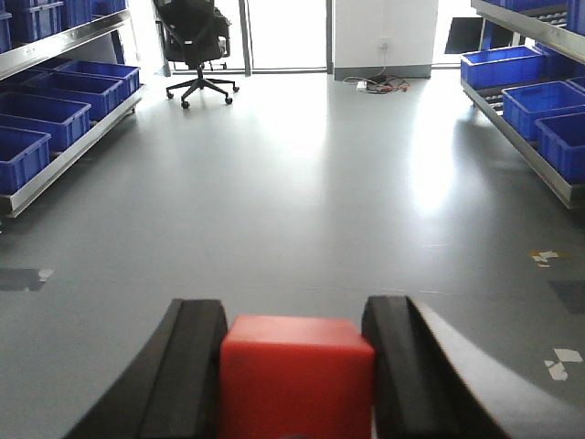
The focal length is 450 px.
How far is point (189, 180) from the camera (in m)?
2.527
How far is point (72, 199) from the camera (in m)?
2.374
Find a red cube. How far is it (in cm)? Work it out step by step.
Pixel: (297, 374)
Edge pixels: (220, 377), (372, 377)
Apparent size = 372 - 220 = 152 px
Physical size ~ 3.2 cm
Depth = focal length * physical size / apparent size = 450 * 3.2 / 152 = 9.5 cm
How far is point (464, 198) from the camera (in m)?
2.227
